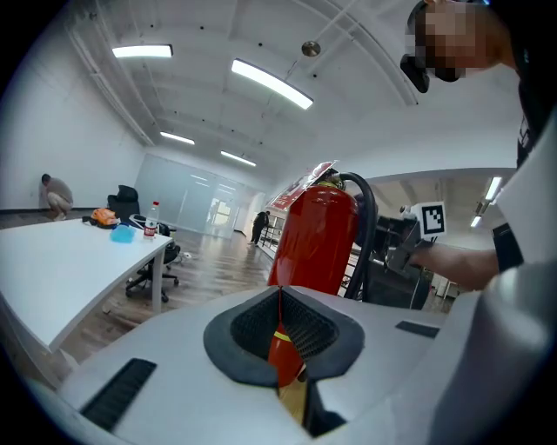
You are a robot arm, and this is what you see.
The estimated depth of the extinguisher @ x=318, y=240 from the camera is 0.18 metres.
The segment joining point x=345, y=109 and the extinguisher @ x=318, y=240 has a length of 3.30 metres.
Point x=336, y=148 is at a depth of 2.64 metres.
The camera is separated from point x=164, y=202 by 3.82 metres.
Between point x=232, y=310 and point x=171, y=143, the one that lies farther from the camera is point x=171, y=143.
